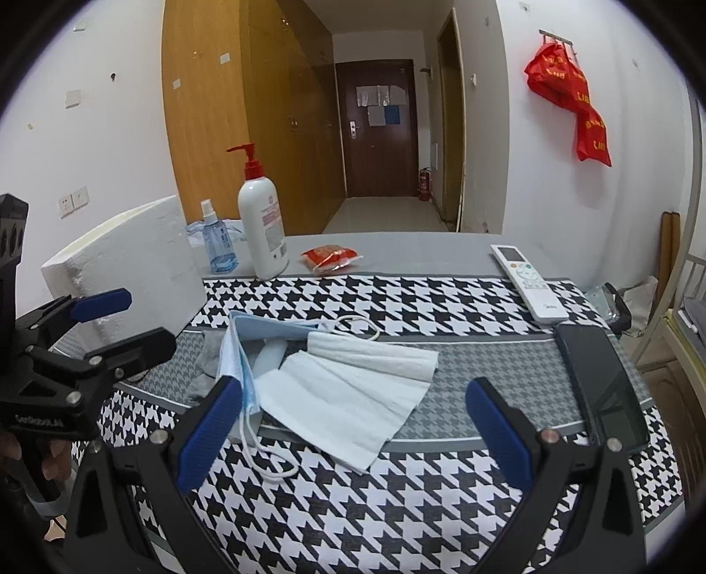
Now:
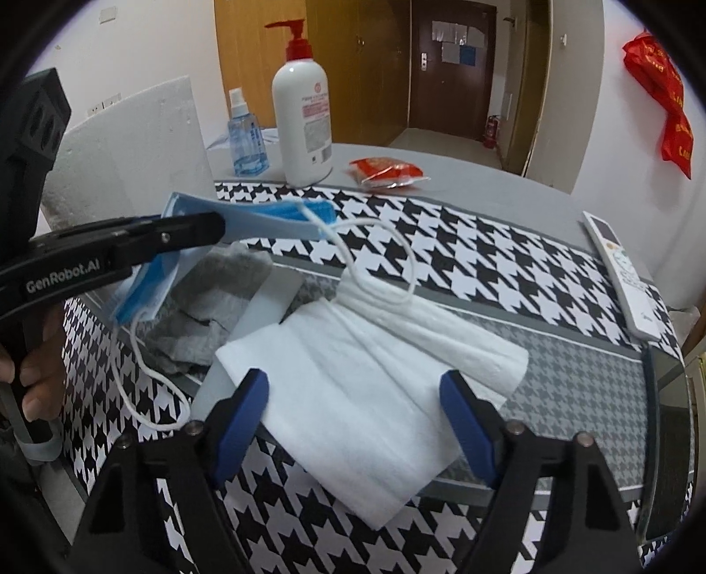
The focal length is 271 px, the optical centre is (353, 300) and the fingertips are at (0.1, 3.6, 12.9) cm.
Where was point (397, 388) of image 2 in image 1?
[358, 391]
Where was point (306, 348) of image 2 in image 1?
[297, 380]
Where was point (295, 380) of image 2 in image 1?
[295, 398]
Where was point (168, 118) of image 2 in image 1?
[166, 232]
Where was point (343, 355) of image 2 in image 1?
[320, 380]
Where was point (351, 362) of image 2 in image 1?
[326, 382]
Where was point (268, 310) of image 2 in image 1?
[269, 361]
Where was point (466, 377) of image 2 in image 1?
[400, 377]
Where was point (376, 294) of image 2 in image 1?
[332, 343]
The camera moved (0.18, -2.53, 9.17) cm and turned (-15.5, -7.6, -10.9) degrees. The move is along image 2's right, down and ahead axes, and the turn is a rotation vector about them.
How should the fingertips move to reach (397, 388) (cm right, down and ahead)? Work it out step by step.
Same point in image 1: (358, 391)
Lens distortion: small
Corrected for the turn = (358, 391) rotated by (15.5, 7.6, 10.9) degrees = (383, 318)
Shift in y = 318 - 388 = -70 px
Pixels from centre = 318 - 300 = 18 px
Depth = (focal length * move down - pixels from centre * move ahead) / shift = (271 * (-2.53) - 18 * 9.17) / (-70) = (-685.63 - 165.06) / (-70) = -850.69 / (-70) = 12.2 cm
Right of the camera ~ 2.1 cm
Down from the camera ~ 4.1 cm
From the fingertips = (right, down, depth) - fingertips = (2.1, 4.1, 12.2) - (0.1, 3.6, 12.9) = (2.0, 0.5, -0.7) cm
Between the fingers? yes
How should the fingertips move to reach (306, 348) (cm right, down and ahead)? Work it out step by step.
Same point in image 1: (297, 380)
Lens distortion: too large to triangulate
Depth ~ 14.1 cm
Right of the camera = (x - centre x) * depth / focal length = (306 - 353) * 14.1 / 271 = -2.4 cm
Down from the camera = (y - centre y) * depth / focal length = (348 - 300) * 14.1 / 271 = 2.5 cm
From the fingertips = (right, down, depth) - fingertips = (-2.4, 2.5, 14.1) - (0.1, 3.6, 12.9) = (-2.5, -1.1, 1.2) cm
Between the fingers? maybe
